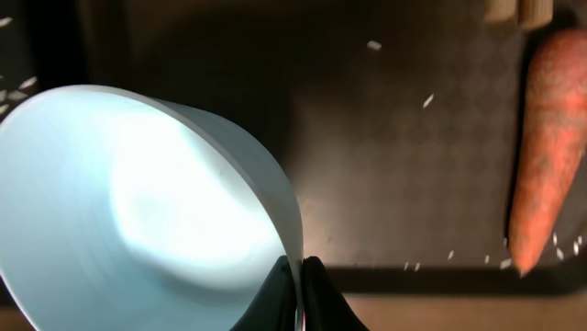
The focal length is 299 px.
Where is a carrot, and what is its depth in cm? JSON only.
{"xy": [541, 157], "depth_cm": 14.8}
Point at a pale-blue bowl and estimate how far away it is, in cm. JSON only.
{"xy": [138, 203], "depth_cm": 13.1}
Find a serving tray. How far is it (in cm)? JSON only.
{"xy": [386, 183], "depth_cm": 17.2}
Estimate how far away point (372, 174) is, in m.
0.170
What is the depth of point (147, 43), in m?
0.151
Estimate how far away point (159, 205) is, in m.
0.130
